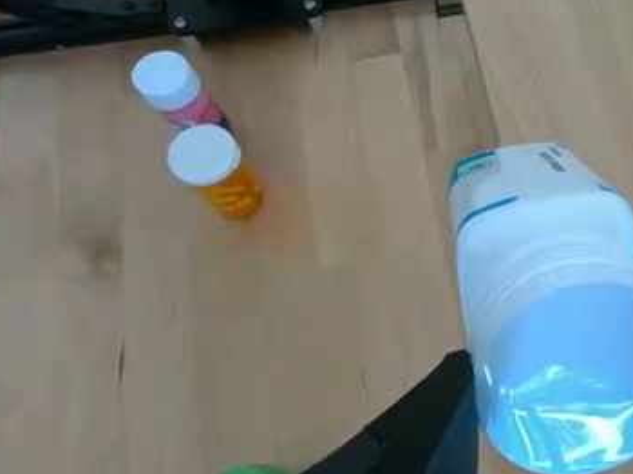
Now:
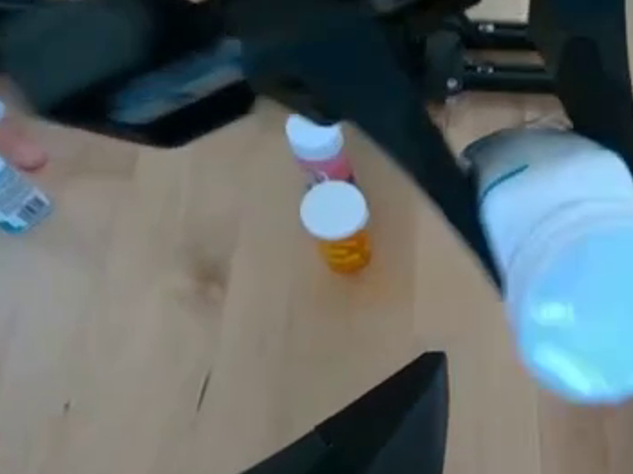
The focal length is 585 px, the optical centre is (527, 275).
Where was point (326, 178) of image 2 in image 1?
[192, 124]
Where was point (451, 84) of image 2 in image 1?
[309, 5]
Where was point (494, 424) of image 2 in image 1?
[417, 334]
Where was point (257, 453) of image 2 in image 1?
[189, 410]
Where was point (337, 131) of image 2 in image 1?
[189, 70]
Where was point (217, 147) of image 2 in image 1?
[79, 118]
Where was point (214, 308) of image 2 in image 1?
[113, 281]
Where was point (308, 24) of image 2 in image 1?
moved
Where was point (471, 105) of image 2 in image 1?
[338, 23]
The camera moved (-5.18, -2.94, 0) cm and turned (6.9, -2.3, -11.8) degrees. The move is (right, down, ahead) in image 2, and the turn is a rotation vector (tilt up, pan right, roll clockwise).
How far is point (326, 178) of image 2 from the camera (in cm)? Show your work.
Same point in image 1: (192, 124)
Lens distortion: small
Without the rotation = (192, 124) rotated by (-6.9, 2.3, 11.8) degrees = (260, 140)
Shift in x = 260 − 326 = -66 px
Pixels from centre = 260 − 527 = -267 px
Depth = (focal length × move right − pixels from centre × move ahead) / shift = (585 × (-5.18) − (-267) × 0) / (-66) = (-3030.3 − 0) / (-66) = -3030.3 / (-66) = 45.9 cm
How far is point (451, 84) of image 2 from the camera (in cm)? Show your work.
Same point in image 1: (309, 5)
Lens distortion: small
Without the rotation = (309, 5) rotated by (-6.9, 2.3, 11.8) degrees = (394, 55)
Shift in x = 394 − 451 = -57 px
Pixels from centre = 394 − 527 = -133 px
Depth = (focal length × move right − pixels from centre × move ahead) / shift = (585 × (-5.18) − (-133) × 0) / (-57) = (-3030.3 − 0) / (-57) = -3030.3 / (-57) = 53.2 cm
